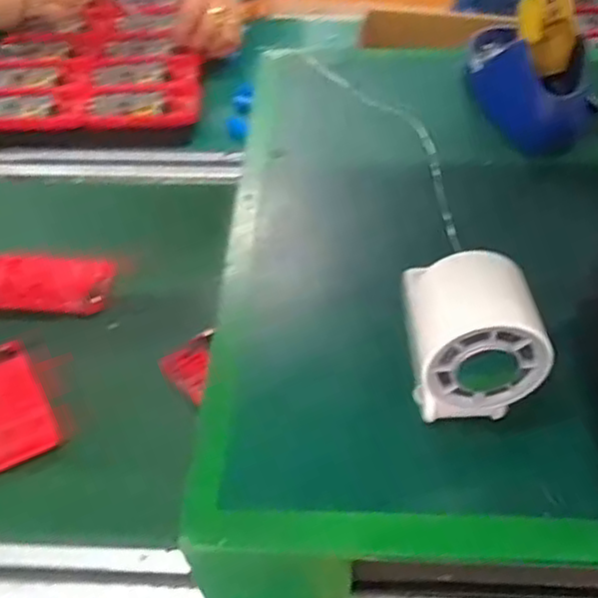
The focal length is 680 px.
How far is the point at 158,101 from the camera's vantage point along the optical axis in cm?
76.9

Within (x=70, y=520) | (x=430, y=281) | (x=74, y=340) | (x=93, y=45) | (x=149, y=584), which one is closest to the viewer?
(x=430, y=281)

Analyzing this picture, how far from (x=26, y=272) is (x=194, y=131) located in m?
0.254

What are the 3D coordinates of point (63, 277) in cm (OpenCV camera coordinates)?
(-21.1, -1.7, 62.2)

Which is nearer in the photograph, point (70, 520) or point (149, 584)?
point (149, 584)

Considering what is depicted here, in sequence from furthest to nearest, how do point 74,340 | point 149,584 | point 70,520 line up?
point 74,340 > point 70,520 > point 149,584

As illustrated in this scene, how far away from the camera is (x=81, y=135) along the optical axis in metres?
0.768

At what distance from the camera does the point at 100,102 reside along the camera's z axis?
0.778 metres

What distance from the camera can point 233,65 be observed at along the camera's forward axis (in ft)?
2.737

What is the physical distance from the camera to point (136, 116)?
767 millimetres

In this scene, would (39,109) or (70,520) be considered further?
(39,109)

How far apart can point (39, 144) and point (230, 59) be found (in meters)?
0.243

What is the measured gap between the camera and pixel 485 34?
64.3 cm

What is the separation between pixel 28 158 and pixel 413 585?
0.587 metres

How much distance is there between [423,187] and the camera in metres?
0.555

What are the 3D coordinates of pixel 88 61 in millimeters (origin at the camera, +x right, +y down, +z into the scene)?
(-243, -268, 831)

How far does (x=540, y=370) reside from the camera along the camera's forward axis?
12.95 inches

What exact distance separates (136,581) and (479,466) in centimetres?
23.5

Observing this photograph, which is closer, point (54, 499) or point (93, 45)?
point (54, 499)

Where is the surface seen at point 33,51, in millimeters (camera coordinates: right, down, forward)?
(-321, -293, 873)

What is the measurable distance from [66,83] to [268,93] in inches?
11.71

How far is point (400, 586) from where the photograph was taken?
0.422 meters

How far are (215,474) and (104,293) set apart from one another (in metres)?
0.289
